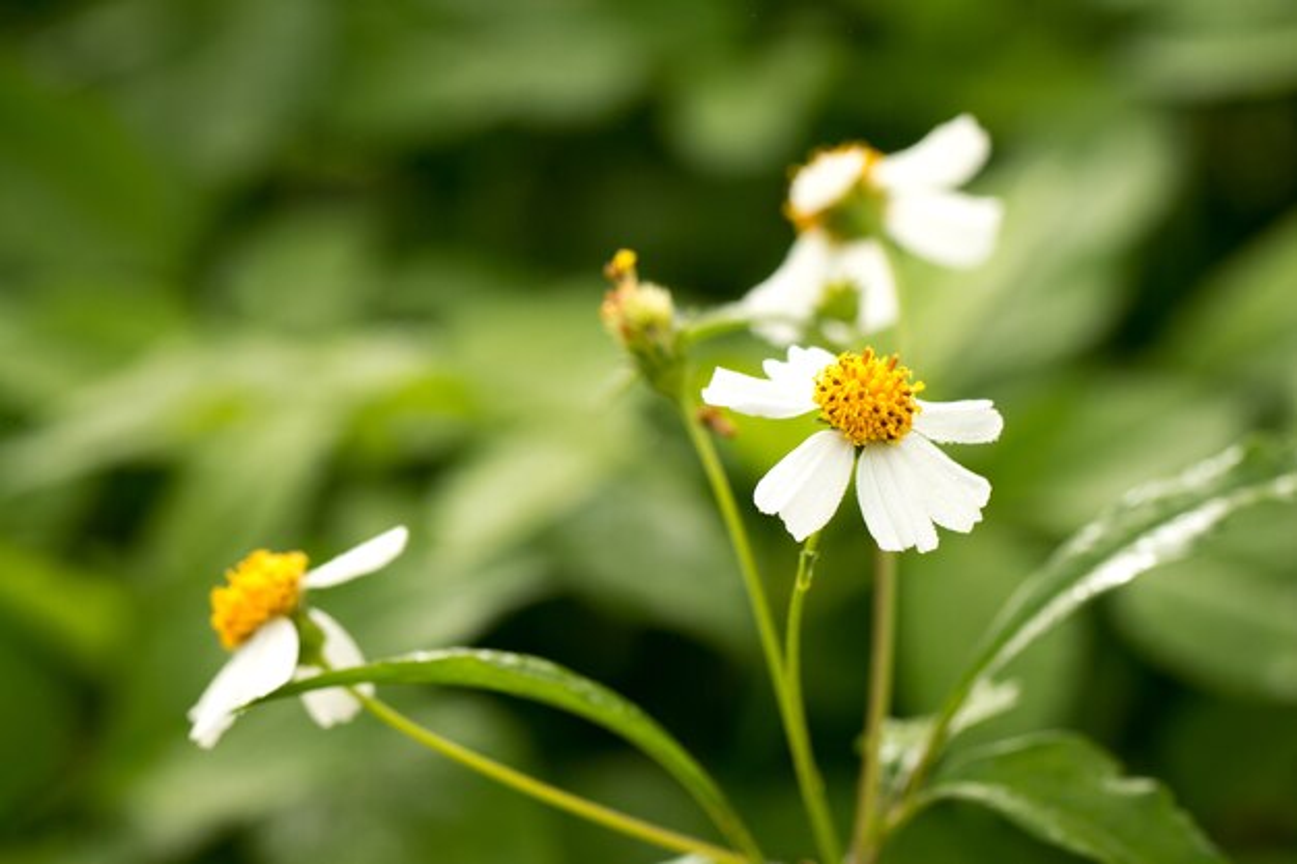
**How far away does the green foliage seen at (541, 690) sit from the point where this was shot in centimetres? Just the number.**
22.2

**nearer the camera? the spot at (877, 206) or the yellow disc floret seen at (867, 396)**
yellow disc floret seen at (867, 396)

**Between the green foliage seen at (541, 690) and the yellow disc floret seen at (867, 396), what's the distance in centimetres? Just the number.**
4.1

**Is it more than 50 cm from the camera to the white petal seen at (245, 680)?**
nope

